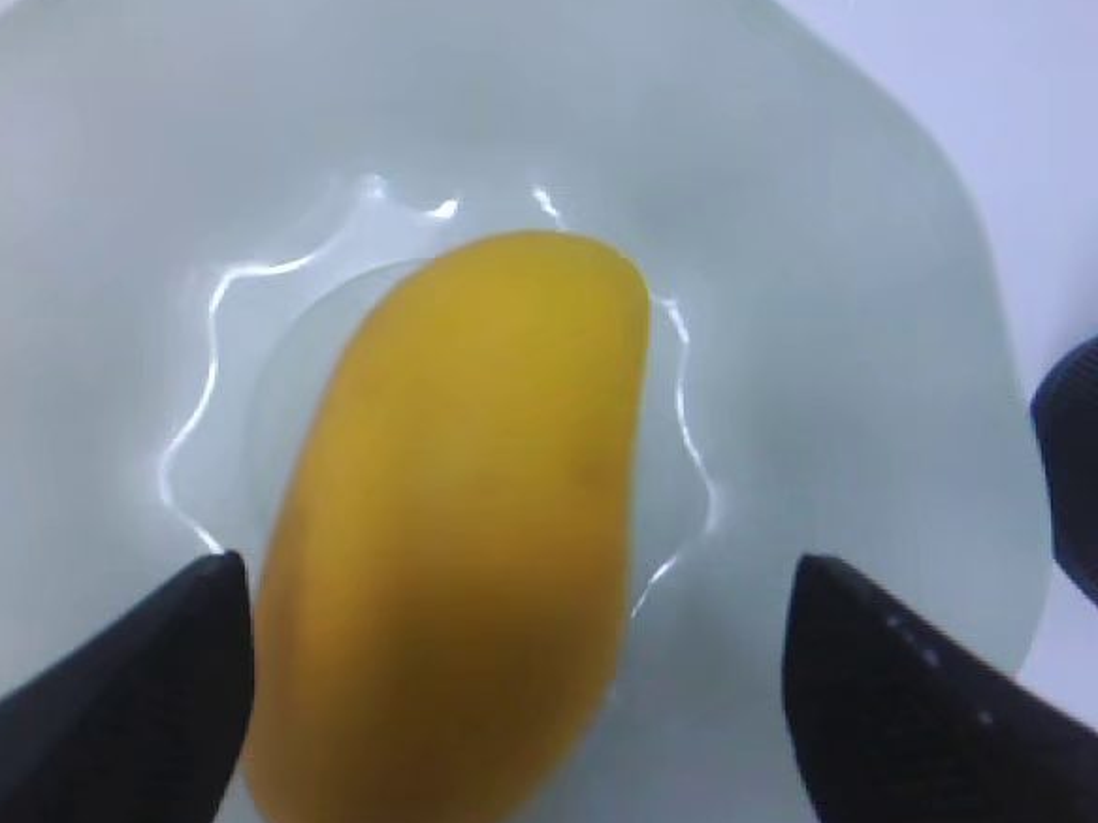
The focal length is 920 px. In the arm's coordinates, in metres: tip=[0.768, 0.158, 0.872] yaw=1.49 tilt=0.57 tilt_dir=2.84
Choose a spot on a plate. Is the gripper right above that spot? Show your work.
Plate: at (166, 181)
Where the gripper would land: (455, 607)
Gap right in the picture ~ -0.062 m
Gap up in the picture ~ 0.085 m
Picture right, in the arm's axes = (cos(yaw), sin(yaw)) = (cos(1.49), sin(1.49)) = (0.081, 0.997)
Picture up, in the arm's axes = (-sin(yaw), cos(yaw)) = (-0.997, 0.081)
Move = gap right * picture right + gap up * picture up = -0.062 * (0.081, 0.997) + 0.085 * (-0.997, 0.081) = (-0.090, -0.055) m
Goal = tip + move = (0.768, 0.158) + (-0.090, -0.055) = (0.678, 0.103) m
Length of the move = sqrt((-0.090)**2 + (-0.055)**2) = 0.105 m
Lined up (within 0.02 m)? 0.105 >= 0.02, so no
